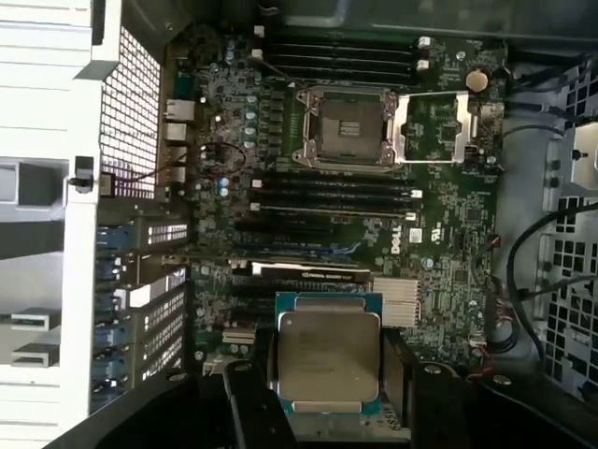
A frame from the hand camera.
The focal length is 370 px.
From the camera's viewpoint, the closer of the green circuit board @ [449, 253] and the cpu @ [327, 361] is the cpu.
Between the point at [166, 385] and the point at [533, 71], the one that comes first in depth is the point at [166, 385].
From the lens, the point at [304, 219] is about 34.3 cm away.
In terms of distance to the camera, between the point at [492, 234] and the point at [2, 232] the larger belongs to the point at [492, 234].
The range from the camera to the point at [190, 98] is 33.5 cm.
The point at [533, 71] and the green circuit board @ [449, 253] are 19.6 cm apart.
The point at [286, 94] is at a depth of 33.9 cm.
